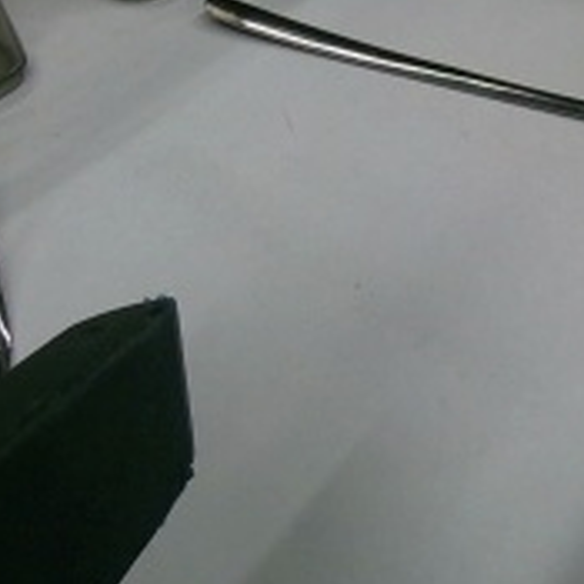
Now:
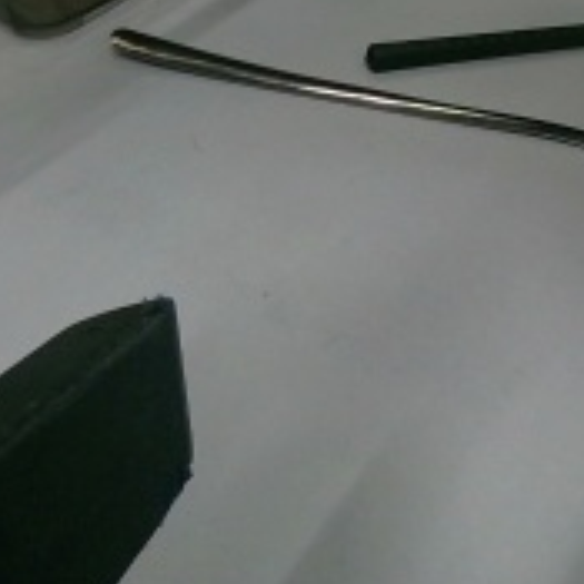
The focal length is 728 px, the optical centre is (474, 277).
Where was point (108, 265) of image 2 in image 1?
[197, 244]
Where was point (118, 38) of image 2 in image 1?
[211, 4]
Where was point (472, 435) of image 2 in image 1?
[568, 455]
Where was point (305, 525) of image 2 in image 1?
[392, 539]
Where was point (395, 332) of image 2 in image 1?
[490, 336]
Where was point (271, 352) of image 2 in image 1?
[361, 349]
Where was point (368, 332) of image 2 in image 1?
[462, 334]
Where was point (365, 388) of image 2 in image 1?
[457, 396]
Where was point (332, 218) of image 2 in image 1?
[426, 209]
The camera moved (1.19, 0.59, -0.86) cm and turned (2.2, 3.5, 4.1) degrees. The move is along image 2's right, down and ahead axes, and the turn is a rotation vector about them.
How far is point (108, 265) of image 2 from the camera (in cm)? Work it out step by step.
Match in image 1: (197, 244)
Lens distortion: small
With the camera's turn undone = (197, 244) rotated by (-2.2, -3.5, -4.1) degrees = (144, 293)
Parallax in x = 144 - 108 = 36 px
Pixels from centre = 144 - 474 = -330 px
Depth = (focal length * move right - pixels from centre * move ahead) / parallax = (728 * 1.19 - (-330) * (-0.86)) / 36 = (866.32 - 283.8) / 36 = 582.52 / 36 = 16.2 cm
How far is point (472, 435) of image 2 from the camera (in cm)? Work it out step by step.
Match in image 1: (568, 455)
Lens distortion: small
With the camera's turn undone = (568, 455) rotated by (-2.2, -3.5, -4.1) degrees = (537, 478)
Parallax in x = 537 - 472 = 65 px
Pixels from centre = 537 - 474 = 63 px
Depth = (focal length * move right - pixels from centre * move ahead) / parallax = (728 * 1.19 - 63 * (-0.86)) / 65 = (866.32 - (-54.18)) / 65 = 920.5 / 65 = 14.2 cm
